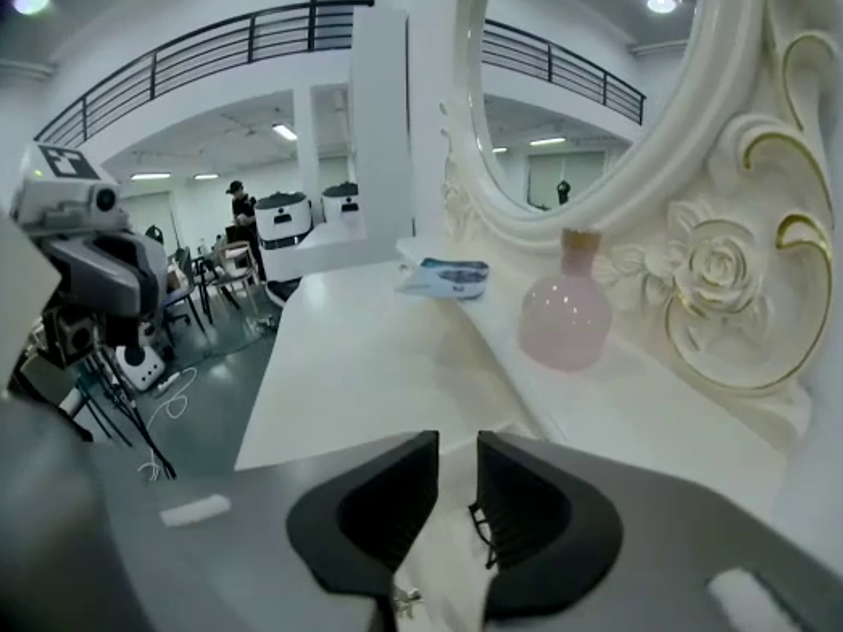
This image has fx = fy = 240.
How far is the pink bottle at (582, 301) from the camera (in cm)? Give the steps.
True size ≈ 6.7 cm
Edge pixels: (530, 289), (612, 309)
Size in the image = √((612 − 530)² + (309 − 289)²) = 84 px
Depth = focal length × true size ÷ size in the image = 240 × 6.7 ÷ 84 = 19.1 cm
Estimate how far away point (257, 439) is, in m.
0.211
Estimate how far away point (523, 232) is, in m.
0.318
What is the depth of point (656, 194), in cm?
14.8
